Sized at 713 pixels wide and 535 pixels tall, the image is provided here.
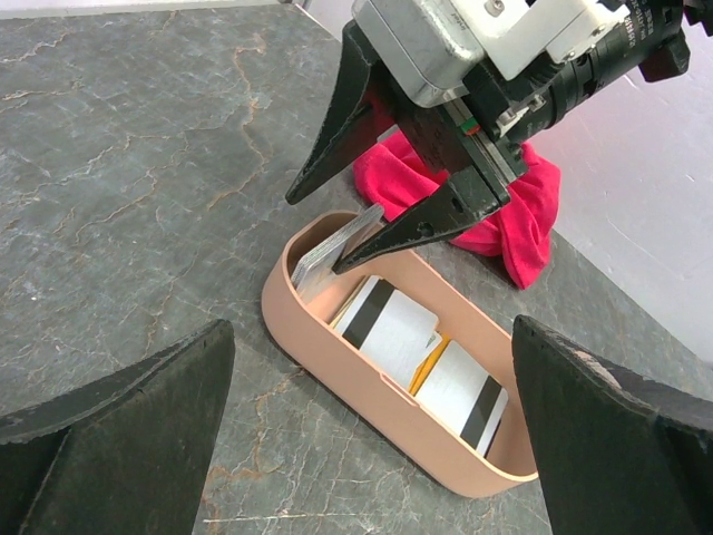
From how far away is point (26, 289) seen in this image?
0.224 meters

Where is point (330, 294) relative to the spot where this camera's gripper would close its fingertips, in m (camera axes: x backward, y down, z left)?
(-0.159, -0.002, 0.021)

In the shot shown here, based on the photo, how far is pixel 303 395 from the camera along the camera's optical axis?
0.263 metres

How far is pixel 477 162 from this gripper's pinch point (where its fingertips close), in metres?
0.085

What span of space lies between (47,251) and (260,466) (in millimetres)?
147

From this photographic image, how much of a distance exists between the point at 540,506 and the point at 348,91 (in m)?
0.272

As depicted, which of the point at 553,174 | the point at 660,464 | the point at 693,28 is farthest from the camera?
the point at 693,28

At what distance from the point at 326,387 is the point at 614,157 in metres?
0.452

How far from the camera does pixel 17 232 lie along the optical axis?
0.239 meters

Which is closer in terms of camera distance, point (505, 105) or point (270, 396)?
point (505, 105)

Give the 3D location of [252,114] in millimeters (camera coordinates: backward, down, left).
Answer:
(-397, -125, 85)

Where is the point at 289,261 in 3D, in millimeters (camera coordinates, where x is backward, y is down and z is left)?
(-264, -3, 36)

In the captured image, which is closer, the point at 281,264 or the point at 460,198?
the point at 460,198

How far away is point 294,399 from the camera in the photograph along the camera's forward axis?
0.259 meters

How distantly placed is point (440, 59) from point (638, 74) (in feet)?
1.517

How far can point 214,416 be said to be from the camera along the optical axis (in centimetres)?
13.1

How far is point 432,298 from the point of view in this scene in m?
0.323

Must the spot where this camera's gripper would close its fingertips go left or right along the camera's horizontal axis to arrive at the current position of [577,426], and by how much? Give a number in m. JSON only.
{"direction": "right", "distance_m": 0.041}

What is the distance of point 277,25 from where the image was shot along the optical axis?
20.68 inches

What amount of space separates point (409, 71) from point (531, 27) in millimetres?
38

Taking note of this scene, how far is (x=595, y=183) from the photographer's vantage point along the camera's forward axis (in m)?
0.558

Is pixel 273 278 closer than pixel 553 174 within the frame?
Yes

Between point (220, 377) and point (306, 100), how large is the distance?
14.64 inches

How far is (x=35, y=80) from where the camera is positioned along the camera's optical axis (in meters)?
0.303

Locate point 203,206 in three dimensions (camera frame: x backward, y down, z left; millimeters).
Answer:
(-310, -39, 97)

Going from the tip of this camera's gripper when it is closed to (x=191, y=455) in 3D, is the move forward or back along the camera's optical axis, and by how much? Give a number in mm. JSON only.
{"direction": "back", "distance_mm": 35}

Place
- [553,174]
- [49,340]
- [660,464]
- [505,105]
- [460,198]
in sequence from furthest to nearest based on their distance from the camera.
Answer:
[553,174], [49,340], [460,198], [505,105], [660,464]
